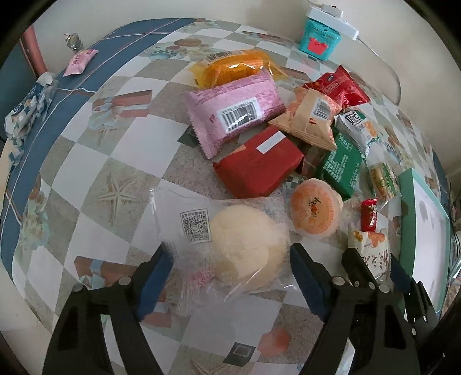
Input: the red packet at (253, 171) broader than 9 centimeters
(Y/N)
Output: N
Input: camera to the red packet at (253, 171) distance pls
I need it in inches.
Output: 5.0 inches
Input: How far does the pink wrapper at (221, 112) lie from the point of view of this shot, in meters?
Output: 0.131 meters
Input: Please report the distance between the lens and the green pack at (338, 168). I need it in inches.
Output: 5.5 inches
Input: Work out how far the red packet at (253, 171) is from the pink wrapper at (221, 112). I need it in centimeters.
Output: 5.5 centimeters
